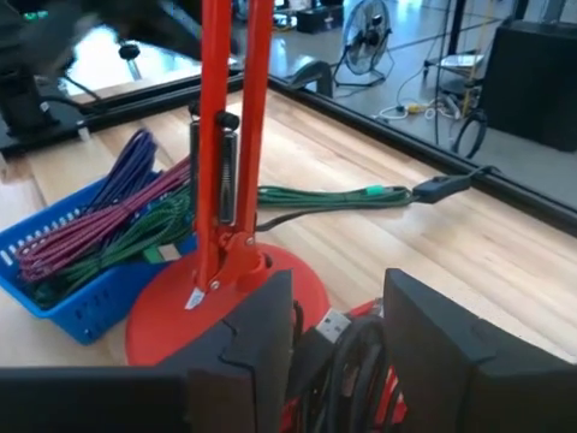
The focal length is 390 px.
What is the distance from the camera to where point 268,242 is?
385 millimetres

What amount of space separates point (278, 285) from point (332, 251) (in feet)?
0.93

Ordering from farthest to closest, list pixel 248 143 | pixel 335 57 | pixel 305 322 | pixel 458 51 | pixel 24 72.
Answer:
1. pixel 335 57
2. pixel 458 51
3. pixel 24 72
4. pixel 305 322
5. pixel 248 143

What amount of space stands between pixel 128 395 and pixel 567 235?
1.454ft

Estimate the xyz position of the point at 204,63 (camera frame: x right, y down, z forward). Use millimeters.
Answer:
(-40, -75, 192)

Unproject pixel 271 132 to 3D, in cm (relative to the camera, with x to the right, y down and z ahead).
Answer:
(-2.5, -12.2, 57.2)

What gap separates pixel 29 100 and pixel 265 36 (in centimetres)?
46.3

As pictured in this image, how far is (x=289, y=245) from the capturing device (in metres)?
0.38

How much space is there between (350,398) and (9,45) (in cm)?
54.2

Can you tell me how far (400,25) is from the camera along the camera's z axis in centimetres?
435.9

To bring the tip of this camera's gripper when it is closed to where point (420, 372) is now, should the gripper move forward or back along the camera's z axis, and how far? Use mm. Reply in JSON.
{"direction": "back", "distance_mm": 29}

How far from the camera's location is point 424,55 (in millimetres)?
3645

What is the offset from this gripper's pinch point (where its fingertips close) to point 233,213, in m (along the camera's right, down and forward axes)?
(-0.047, -0.021, 0.124)

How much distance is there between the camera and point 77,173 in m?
0.50

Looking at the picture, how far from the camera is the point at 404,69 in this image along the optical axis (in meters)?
3.38

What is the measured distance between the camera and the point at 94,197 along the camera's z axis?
34.7 cm

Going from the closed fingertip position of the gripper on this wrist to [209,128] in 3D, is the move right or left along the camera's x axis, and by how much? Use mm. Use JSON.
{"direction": "left", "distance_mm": 56}

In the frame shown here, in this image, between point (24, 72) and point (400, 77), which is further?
point (400, 77)

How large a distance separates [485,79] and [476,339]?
103.91 inches

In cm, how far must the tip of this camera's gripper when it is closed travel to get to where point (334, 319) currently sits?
8.5

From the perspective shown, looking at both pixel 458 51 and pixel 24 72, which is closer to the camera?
pixel 24 72

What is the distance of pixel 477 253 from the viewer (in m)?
0.36

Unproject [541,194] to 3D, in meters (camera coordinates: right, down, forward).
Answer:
(0.268, -0.024, 0.401)

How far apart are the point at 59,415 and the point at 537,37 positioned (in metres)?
2.56

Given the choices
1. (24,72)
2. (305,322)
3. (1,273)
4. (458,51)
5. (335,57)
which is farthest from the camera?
(335,57)

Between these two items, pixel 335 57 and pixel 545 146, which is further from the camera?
pixel 335 57

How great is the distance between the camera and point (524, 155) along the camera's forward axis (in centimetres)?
212.9
